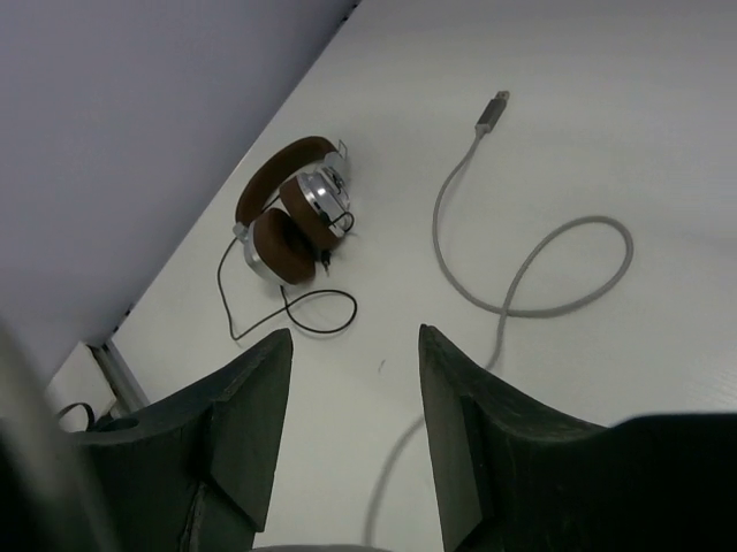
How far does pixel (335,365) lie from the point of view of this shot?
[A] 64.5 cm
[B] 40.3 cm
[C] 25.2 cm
B
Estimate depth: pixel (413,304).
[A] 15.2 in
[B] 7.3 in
A
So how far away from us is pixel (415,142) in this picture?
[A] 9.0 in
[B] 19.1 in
B
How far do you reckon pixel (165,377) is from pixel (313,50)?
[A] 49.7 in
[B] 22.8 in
B
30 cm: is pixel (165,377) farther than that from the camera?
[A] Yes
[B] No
A
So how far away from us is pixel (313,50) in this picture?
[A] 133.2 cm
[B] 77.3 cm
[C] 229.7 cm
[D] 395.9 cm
B
